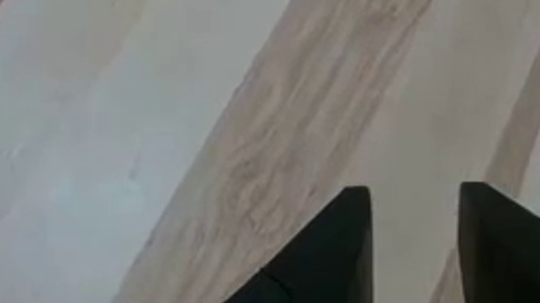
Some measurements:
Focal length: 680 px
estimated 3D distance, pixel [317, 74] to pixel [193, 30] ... 4.6 cm
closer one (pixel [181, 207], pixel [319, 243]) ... pixel [319, 243]
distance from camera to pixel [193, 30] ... 24.2 cm
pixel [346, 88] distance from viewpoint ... 23.7 cm
